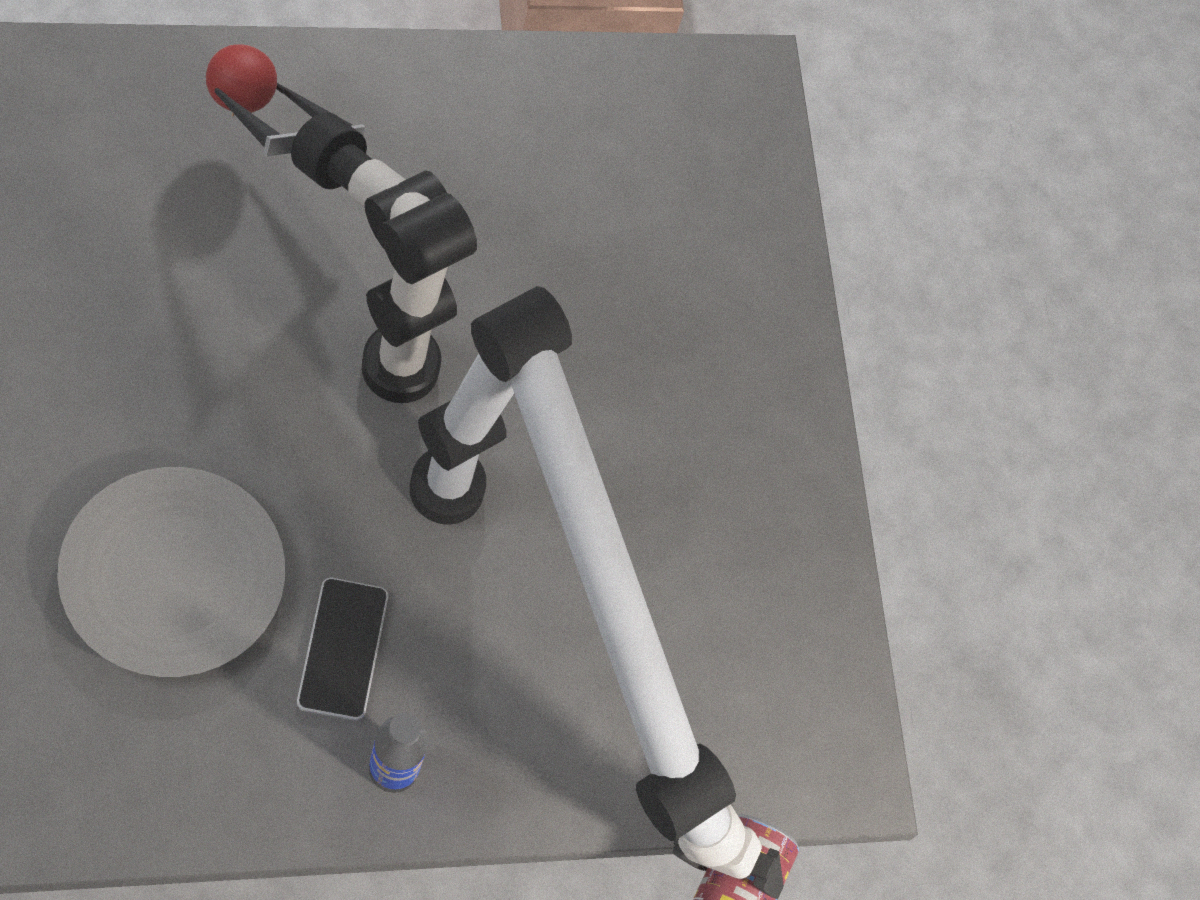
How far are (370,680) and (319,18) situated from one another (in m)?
1.65

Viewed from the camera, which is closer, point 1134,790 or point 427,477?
point 427,477

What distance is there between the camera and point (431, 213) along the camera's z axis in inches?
78.07

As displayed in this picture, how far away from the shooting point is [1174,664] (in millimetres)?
3249

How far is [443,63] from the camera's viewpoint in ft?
8.06

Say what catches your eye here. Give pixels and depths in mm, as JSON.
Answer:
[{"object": "plate", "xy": [171, 571], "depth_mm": 2150}, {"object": "bottle", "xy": [398, 753], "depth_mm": 1992}]

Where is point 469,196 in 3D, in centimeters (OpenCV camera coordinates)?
(-15.0, -29.2, 239.0)

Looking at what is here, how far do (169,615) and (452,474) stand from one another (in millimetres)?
324

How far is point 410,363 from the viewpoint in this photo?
2.22 m

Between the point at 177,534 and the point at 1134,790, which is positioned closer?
the point at 177,534

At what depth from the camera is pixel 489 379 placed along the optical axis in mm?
1881

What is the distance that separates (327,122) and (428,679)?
23.42 inches

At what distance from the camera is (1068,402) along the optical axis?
134.10 inches

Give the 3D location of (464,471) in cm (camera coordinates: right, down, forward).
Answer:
(-13.9, 2.2, 213.6)

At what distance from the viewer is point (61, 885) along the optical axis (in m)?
2.02

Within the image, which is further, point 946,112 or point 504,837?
point 946,112

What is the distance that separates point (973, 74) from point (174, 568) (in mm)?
2005

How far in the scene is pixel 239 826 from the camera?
206.2 centimetres
